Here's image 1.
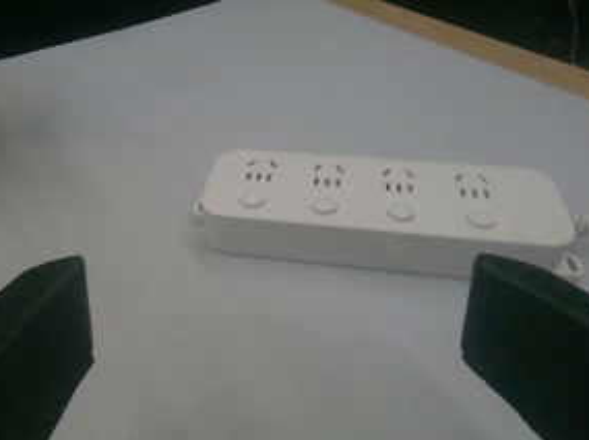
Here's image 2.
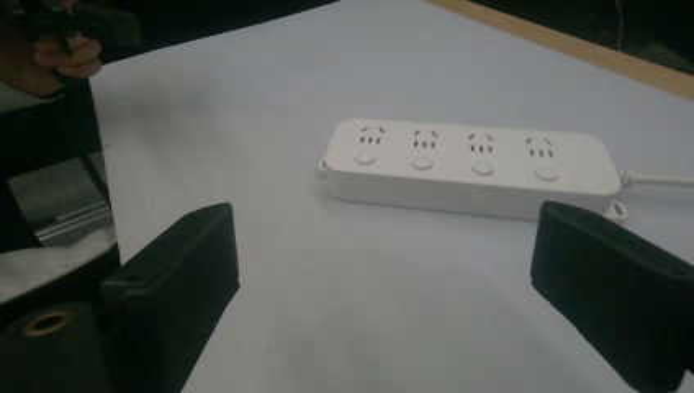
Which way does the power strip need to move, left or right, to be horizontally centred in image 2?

Left.

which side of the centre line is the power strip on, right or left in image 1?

Right.

